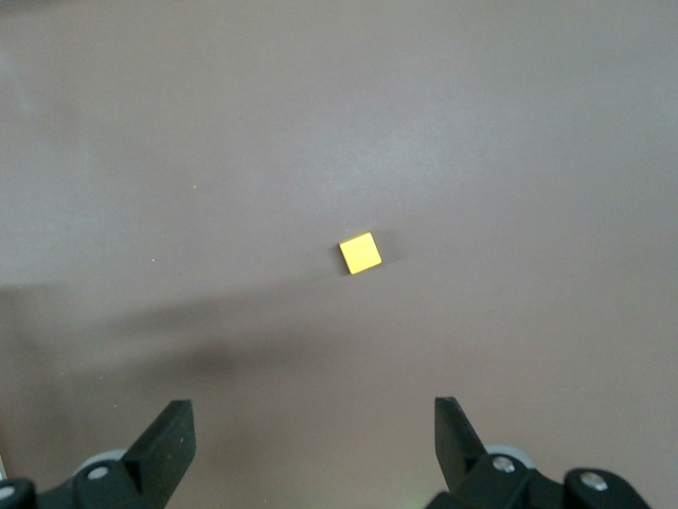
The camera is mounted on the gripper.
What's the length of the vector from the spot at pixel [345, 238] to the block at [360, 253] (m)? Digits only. 0.036
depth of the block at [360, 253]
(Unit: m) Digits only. 0.661
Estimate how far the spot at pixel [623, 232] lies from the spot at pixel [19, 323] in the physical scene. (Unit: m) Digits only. 1.015
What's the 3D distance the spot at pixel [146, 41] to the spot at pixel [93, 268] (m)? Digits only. 0.370
